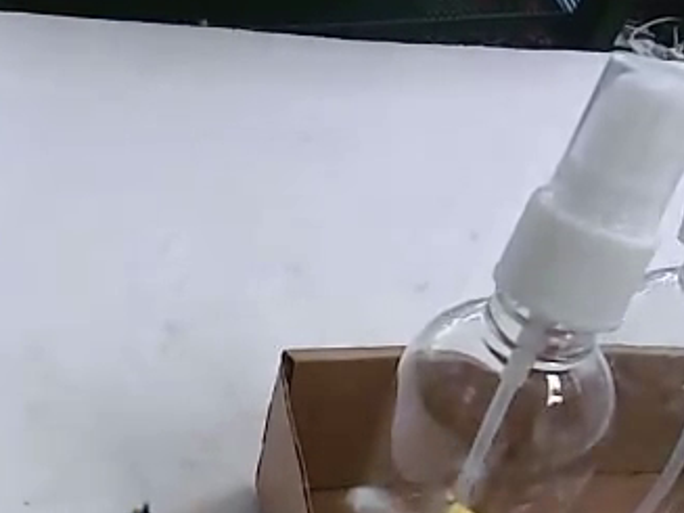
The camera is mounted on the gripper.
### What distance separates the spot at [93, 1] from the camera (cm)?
about 63.7 cm

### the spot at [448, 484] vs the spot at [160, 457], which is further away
the spot at [160, 457]

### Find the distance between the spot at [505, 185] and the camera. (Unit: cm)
about 39.9 cm

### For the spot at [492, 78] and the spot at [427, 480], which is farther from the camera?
the spot at [492, 78]

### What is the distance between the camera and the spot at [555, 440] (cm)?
about 17.8 cm

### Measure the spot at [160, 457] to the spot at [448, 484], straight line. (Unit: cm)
about 10.8 cm

